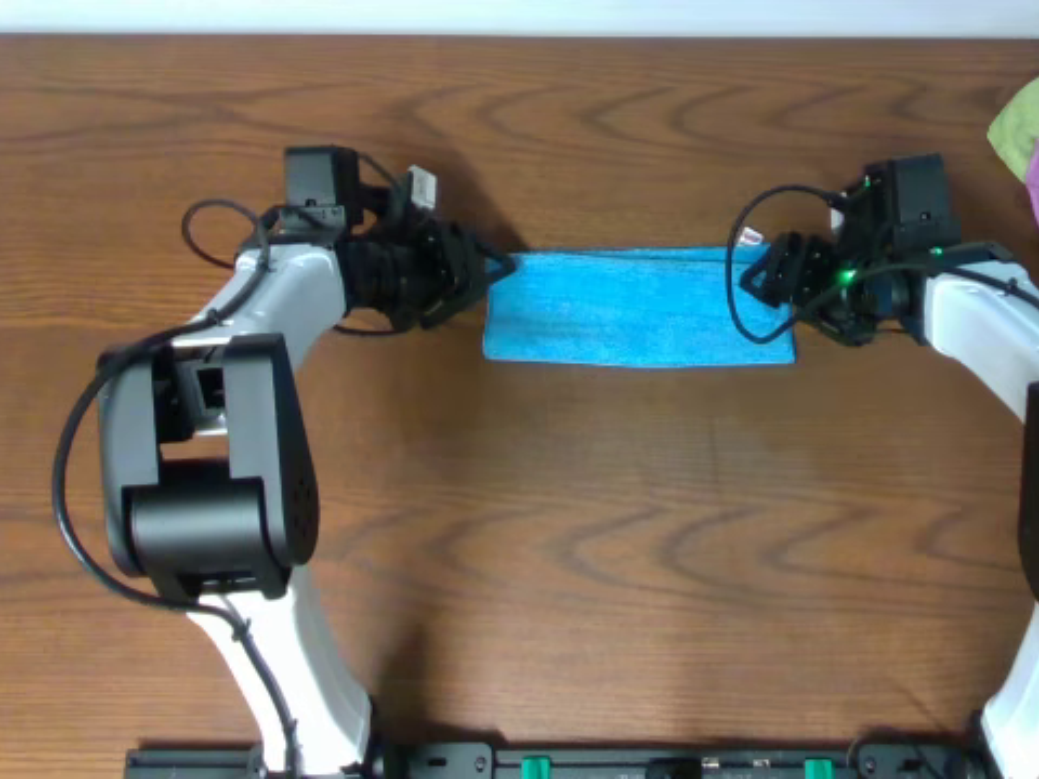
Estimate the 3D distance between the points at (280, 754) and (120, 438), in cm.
25.7
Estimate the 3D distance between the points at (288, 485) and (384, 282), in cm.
32.6
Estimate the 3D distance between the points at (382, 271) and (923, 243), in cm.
42.9
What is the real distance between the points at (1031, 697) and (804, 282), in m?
0.372
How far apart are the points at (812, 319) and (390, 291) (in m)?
0.359
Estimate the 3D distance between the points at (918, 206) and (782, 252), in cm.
14.2
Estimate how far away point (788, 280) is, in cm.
84.0
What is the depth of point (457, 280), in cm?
83.1
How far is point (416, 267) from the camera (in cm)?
83.5
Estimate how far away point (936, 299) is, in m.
0.664
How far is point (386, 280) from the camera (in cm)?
81.2
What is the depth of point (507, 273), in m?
0.908
